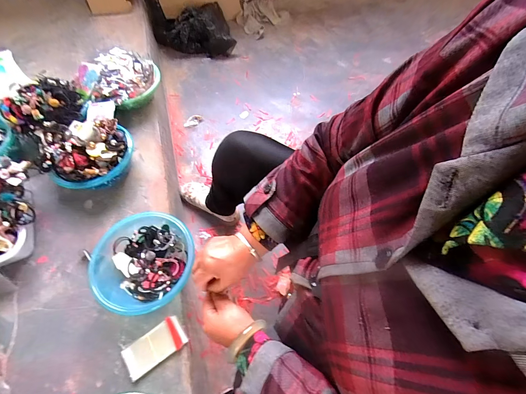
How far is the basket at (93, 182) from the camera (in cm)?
70.5
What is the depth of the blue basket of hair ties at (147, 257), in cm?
59.4
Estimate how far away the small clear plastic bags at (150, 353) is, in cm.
54.4
